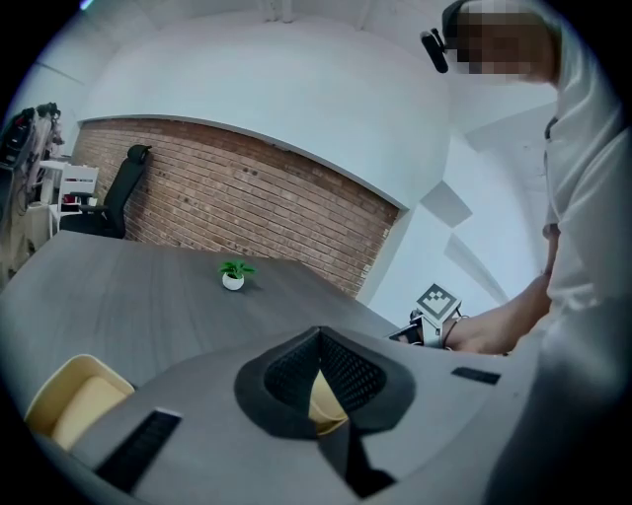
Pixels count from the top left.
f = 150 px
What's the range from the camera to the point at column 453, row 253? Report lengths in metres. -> Close to 1.108 metres.
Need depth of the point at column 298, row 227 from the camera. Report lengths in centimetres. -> 101.0 centimetres from the camera.
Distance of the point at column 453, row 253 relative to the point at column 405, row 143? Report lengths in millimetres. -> Around 1072 millimetres, point to point.
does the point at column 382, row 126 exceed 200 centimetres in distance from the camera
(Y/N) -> N
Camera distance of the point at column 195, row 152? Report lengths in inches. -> Roughly 31.9 inches from the viewpoint.
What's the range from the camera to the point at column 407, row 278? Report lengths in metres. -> The camera is 0.949 metres from the point at column 407, row 278.
